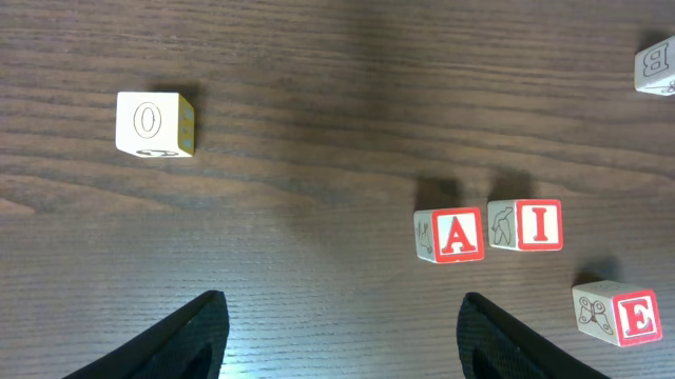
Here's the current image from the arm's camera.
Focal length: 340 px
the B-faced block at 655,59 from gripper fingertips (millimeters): 291
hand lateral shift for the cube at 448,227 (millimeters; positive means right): +61
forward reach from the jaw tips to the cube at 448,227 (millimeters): 92
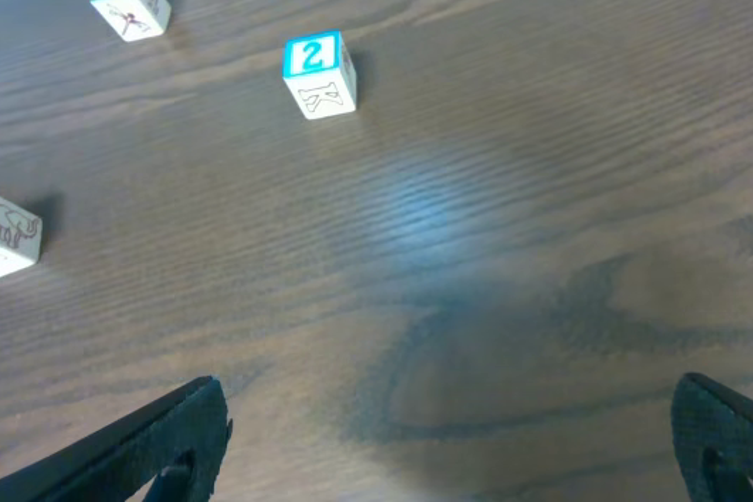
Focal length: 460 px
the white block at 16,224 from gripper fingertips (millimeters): 258
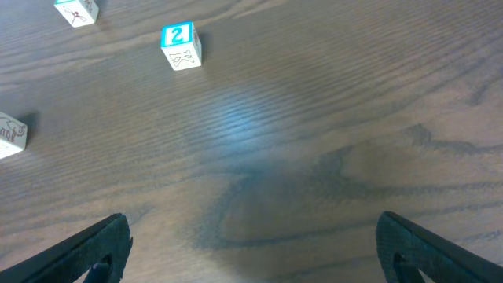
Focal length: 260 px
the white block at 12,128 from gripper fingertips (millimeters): 258
